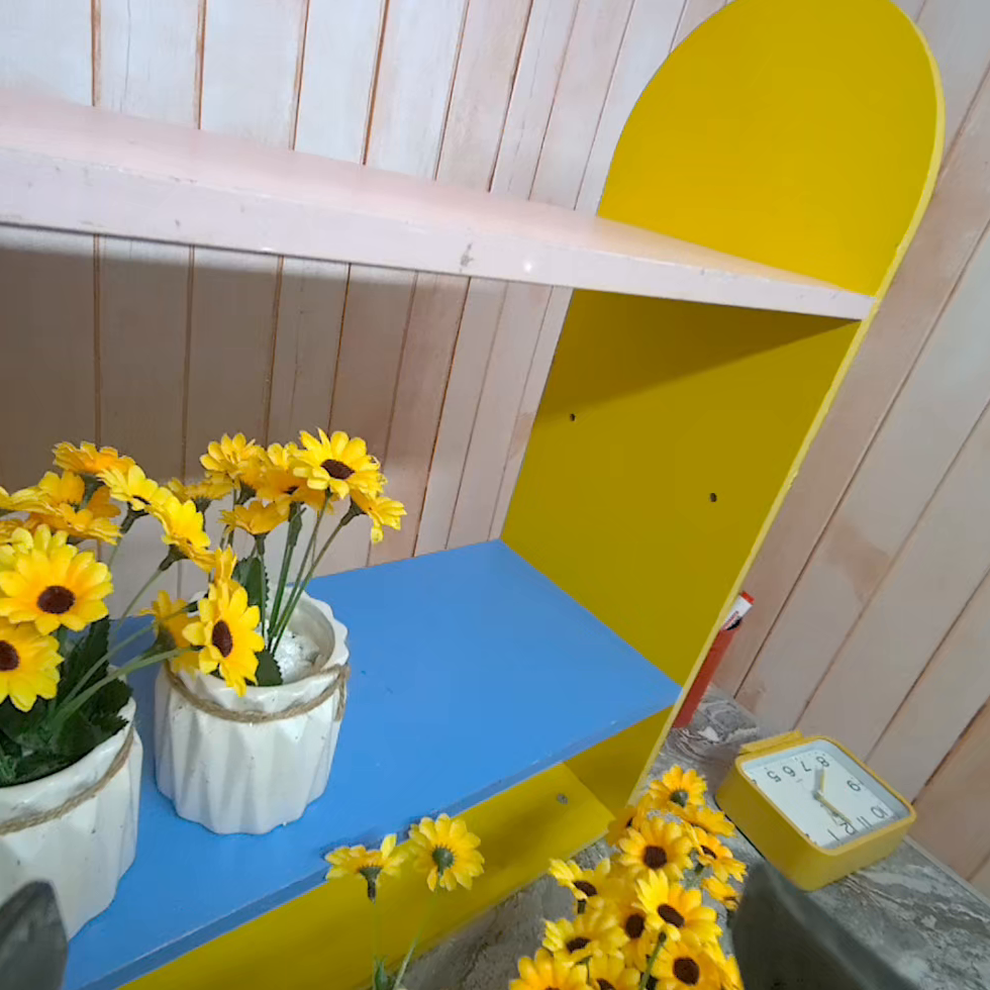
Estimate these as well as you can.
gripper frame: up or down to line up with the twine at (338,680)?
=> Down.
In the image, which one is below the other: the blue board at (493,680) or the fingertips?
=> The fingertips.
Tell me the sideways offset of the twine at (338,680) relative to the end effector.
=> 1.1 inches to the left.
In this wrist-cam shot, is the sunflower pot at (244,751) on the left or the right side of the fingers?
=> Left.
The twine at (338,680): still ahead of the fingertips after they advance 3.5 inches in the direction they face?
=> Yes.
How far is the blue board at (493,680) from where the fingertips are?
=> About 14.1 inches.
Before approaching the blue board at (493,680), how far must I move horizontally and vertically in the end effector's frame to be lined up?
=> 2.4 inches to the right / 8.0 inches down.
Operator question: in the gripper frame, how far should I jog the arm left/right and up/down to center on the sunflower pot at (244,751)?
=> 2.6 inches to the left / 5.1 inches down.
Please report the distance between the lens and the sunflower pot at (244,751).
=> About 11.6 inches.
